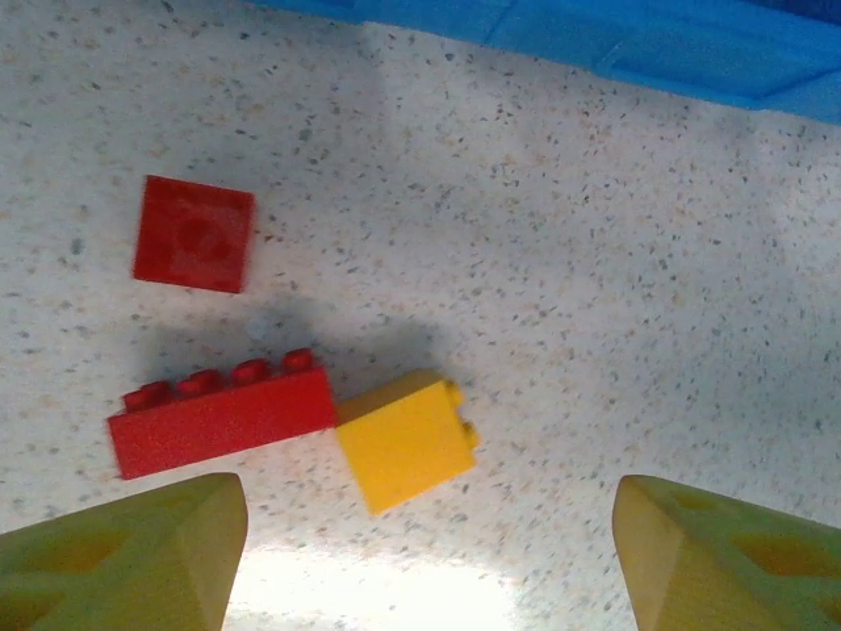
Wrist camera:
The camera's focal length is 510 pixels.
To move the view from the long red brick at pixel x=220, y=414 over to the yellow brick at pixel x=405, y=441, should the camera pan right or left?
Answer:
right
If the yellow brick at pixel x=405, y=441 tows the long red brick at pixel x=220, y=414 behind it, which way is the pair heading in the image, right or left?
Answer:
right
